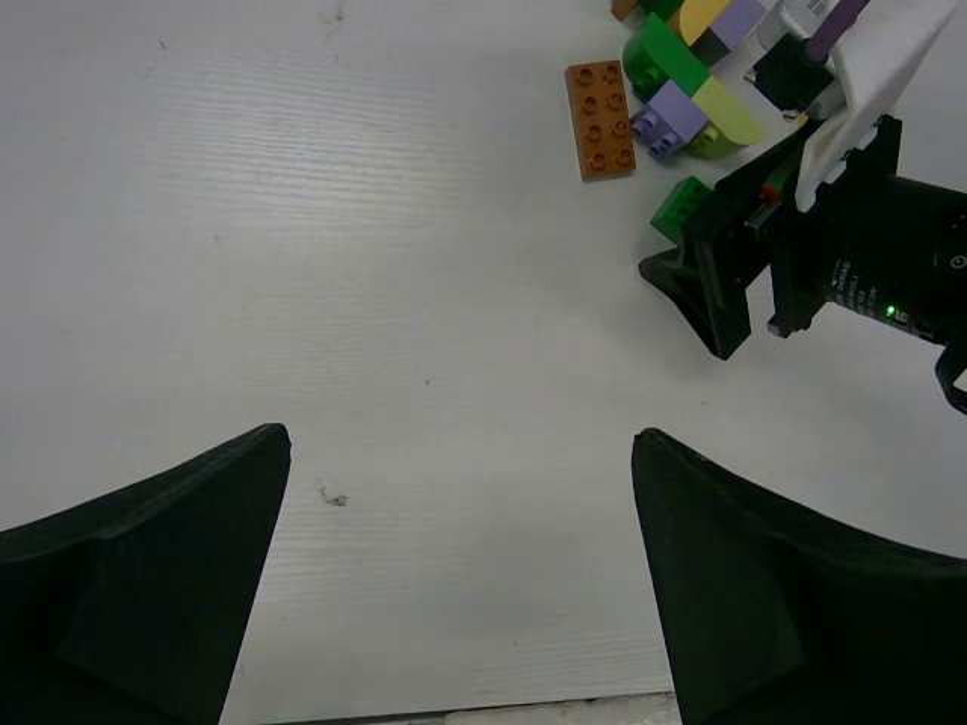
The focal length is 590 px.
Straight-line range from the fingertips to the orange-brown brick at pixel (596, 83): 27.3 cm.
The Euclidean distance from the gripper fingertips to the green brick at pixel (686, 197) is 25.8 cm.
